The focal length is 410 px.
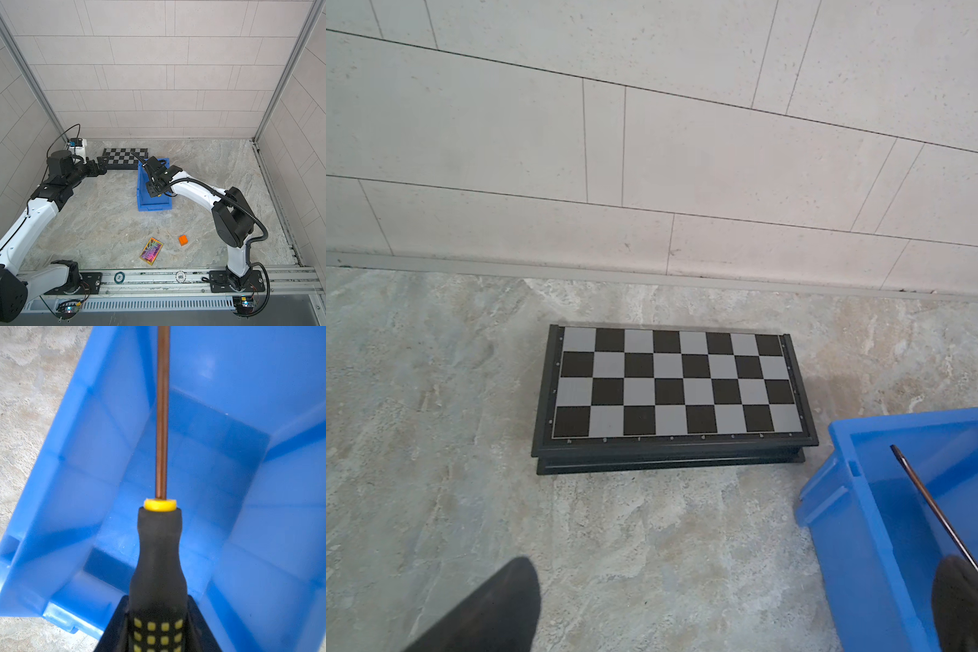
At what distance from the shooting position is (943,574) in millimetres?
77

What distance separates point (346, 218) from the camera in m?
0.505

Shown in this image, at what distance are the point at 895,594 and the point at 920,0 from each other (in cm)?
43.9

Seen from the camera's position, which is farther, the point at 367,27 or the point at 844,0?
the point at 367,27

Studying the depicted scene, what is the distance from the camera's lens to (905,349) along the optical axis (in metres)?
0.470

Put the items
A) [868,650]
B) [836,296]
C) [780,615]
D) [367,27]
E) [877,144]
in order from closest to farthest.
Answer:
[868,650] < [780,615] < [367,27] < [877,144] < [836,296]

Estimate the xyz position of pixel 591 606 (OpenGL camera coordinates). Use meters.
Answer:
(-0.039, -0.190, -0.313)

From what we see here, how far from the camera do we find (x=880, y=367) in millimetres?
451

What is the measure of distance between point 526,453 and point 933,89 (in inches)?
19.87

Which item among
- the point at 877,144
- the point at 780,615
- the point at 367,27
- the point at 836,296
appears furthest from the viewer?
the point at 836,296

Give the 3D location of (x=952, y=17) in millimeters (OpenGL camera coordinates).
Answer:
(268, 261, -322)

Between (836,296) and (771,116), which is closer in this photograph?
(771,116)

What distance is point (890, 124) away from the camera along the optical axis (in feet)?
1.291

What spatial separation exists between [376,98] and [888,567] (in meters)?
0.527

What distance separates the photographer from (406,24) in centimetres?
36.8

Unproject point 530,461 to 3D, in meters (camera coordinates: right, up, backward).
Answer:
(-0.096, -0.107, -0.377)

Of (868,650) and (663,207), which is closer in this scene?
(868,650)

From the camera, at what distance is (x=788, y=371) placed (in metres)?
0.398

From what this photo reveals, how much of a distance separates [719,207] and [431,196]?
0.970 feet

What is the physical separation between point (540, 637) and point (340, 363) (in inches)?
11.18

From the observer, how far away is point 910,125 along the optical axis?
0.393m

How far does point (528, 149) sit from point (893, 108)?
0.368 meters

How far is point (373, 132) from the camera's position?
1.427 ft
